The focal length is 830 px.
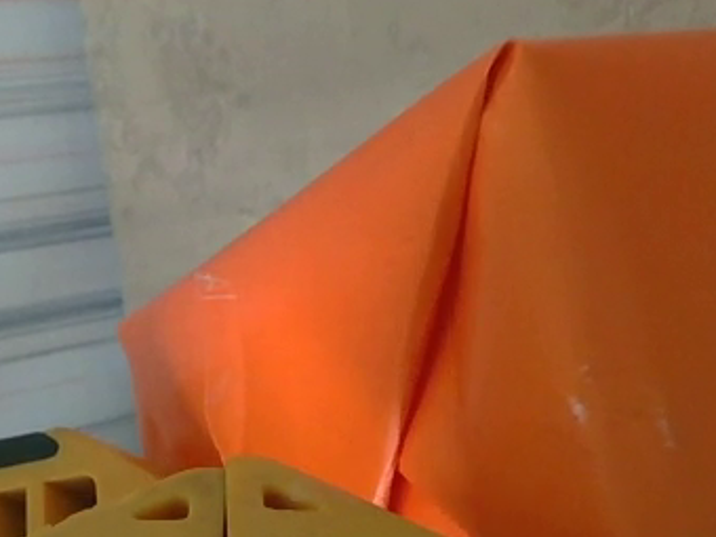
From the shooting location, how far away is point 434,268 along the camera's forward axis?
3.59 inches

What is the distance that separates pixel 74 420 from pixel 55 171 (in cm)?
22.2

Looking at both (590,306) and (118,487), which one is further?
(118,487)

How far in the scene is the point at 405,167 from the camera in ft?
0.31

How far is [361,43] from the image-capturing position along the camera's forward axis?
1.155 feet

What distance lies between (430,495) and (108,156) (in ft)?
2.01

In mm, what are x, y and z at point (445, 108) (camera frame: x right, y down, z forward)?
(9, -17, 89)

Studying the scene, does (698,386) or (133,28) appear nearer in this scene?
(698,386)

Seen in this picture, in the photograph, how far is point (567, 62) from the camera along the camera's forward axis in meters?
0.09

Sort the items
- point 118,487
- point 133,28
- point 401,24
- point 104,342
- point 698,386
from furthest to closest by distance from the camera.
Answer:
point 104,342 → point 133,28 → point 401,24 → point 118,487 → point 698,386

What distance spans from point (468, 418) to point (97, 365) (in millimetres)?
688

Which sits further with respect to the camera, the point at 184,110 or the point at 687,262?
the point at 184,110

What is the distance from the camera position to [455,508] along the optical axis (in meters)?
0.09

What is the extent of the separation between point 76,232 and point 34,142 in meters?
0.09

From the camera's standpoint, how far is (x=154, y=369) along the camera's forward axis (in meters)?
0.18

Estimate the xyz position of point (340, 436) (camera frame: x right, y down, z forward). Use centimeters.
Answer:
(-0.3, 2.1, 10.9)

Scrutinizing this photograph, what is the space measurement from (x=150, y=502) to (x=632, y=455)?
4.5 cm

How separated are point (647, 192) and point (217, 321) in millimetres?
81

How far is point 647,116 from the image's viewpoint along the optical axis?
0.09 m

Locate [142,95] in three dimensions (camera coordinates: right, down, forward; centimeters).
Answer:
(-15.4, -12.3, 57.2)

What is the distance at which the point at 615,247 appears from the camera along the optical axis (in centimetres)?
8.2

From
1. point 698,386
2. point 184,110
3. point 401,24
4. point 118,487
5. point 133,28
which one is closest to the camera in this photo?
point 698,386

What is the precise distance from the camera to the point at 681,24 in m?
0.23
